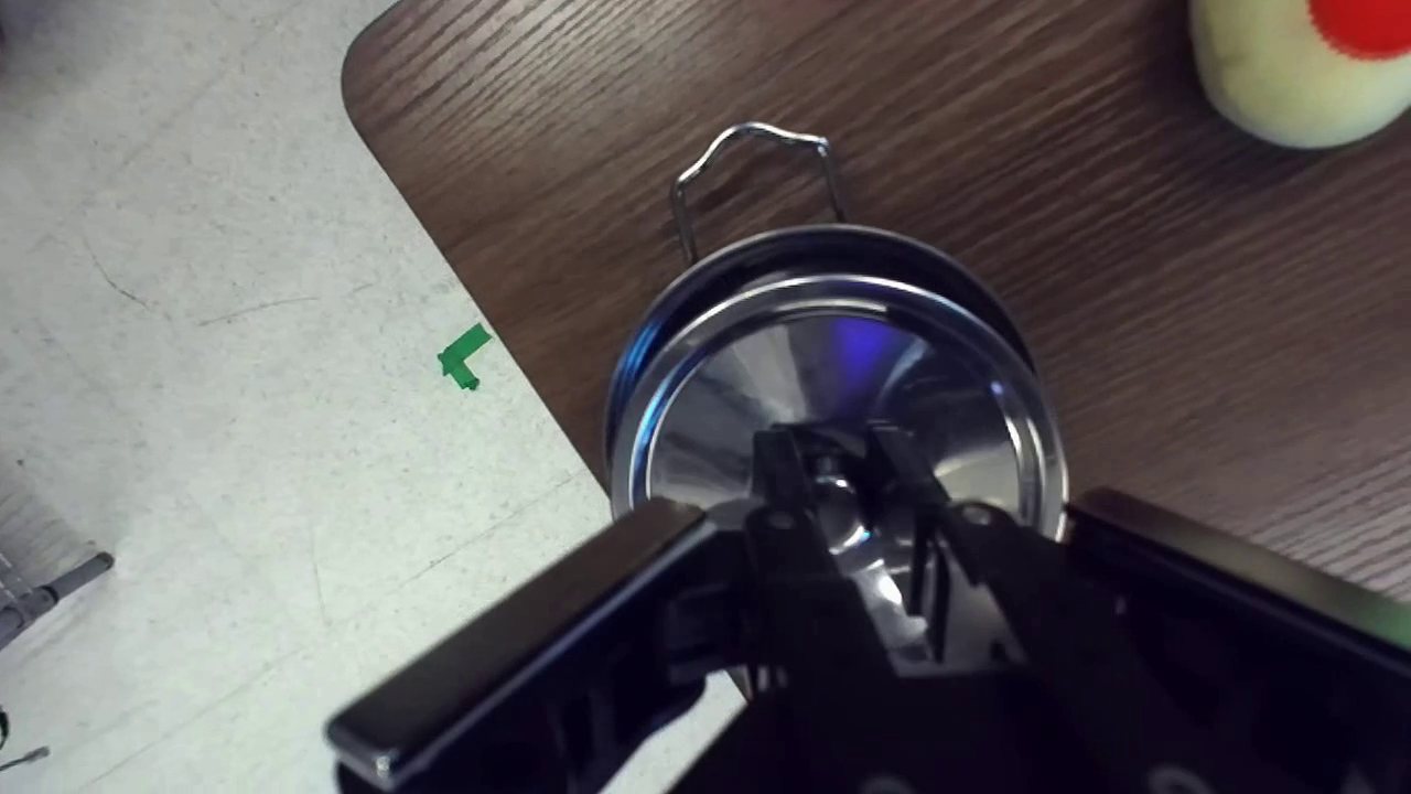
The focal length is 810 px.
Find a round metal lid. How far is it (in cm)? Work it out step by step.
Pixel: (830, 345)
Opposite edges: (634, 388), (1048, 409)
Span in the image = √((1048 − 634)² + (409 − 388)²) = 415 px
Actual span ≈ 8.7 cm
Distance = focal length × actual span ÷ span in the image = 810 × 8.7 ÷ 415 = 17.0 cm
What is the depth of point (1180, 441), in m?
0.205
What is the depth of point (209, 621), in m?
1.095
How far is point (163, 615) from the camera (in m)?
1.102
